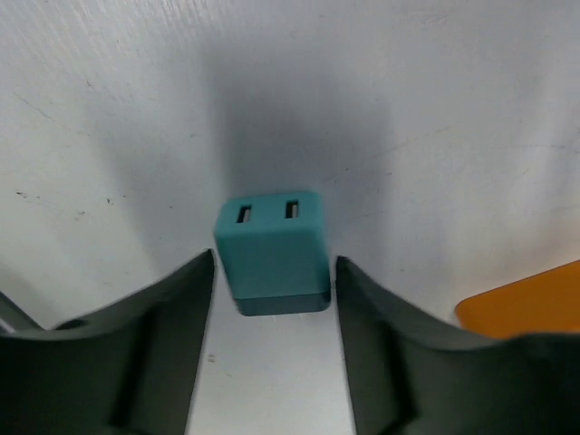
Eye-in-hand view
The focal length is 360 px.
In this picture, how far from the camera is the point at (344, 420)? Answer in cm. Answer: 26.2 centimetres
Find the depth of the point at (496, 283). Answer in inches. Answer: 6.7 inches
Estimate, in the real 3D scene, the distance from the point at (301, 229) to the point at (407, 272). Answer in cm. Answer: 7.2 centimetres
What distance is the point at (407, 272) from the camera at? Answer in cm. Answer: 16.8 centimetres
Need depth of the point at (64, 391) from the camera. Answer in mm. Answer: 55 millimetres
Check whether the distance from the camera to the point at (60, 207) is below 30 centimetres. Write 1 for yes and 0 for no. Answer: 1
